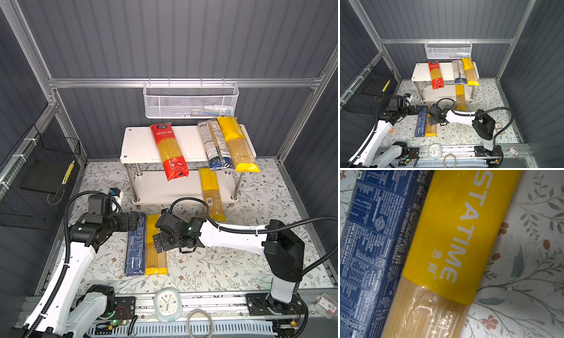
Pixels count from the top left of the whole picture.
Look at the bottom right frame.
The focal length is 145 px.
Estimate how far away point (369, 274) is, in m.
0.150
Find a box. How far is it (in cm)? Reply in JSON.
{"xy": [365, 255], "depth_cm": 15.0}
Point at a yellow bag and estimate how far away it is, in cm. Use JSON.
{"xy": [458, 232], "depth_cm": 13.3}
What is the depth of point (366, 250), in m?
0.149
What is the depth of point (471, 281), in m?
0.138
